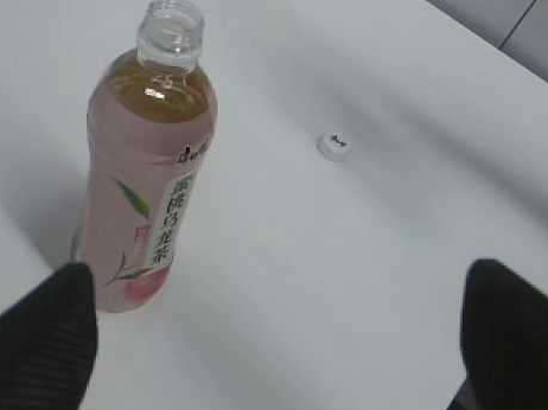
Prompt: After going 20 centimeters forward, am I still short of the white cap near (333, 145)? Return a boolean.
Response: true

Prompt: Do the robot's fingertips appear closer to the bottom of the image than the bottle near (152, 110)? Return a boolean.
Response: True.

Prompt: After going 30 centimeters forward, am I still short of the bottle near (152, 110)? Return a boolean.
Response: false

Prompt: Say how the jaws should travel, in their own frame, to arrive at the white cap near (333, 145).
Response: It's 5.7 centimeters to the right, 13.1 centimeters down and 40.5 centimeters forward.

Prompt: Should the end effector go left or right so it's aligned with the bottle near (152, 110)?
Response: I'm going with left.

